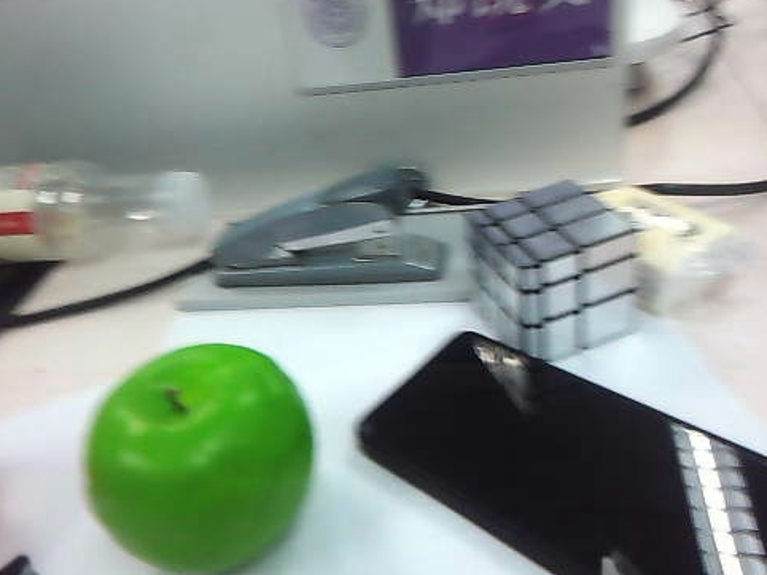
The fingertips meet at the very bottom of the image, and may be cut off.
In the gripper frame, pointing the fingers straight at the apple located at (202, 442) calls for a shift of 5 cm to the left and 8 cm down.
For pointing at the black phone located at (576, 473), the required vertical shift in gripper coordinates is down.
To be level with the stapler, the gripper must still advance 29 cm.
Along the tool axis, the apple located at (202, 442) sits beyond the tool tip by 11 cm.
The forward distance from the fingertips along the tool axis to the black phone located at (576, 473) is 13 cm.
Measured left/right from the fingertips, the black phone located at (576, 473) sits 8 cm to the right.
